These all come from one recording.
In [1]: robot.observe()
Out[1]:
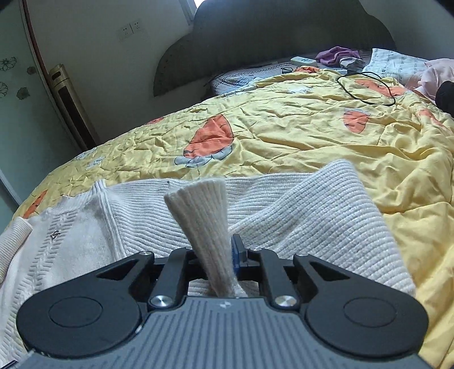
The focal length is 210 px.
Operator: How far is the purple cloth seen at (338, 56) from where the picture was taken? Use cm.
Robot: 74.7 cm
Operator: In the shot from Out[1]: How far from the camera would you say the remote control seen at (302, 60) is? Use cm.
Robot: 86.8 cm
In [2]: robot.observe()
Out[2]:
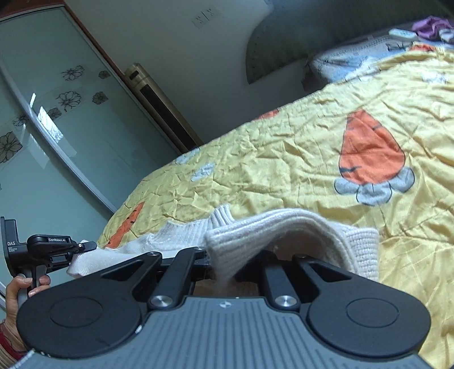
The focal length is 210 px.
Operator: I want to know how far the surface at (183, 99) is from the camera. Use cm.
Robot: 132.9 cm
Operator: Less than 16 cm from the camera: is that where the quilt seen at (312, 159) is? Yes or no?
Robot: no
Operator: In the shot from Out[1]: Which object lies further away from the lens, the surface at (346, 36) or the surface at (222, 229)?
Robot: the surface at (346, 36)
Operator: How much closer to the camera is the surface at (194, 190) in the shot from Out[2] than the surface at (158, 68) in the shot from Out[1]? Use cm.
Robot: 72.8 cm
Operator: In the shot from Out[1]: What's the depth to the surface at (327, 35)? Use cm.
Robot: 110.6 cm
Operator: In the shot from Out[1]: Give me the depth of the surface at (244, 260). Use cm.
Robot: 9.6 cm
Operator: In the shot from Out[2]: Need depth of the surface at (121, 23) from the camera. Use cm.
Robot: 102.6 cm
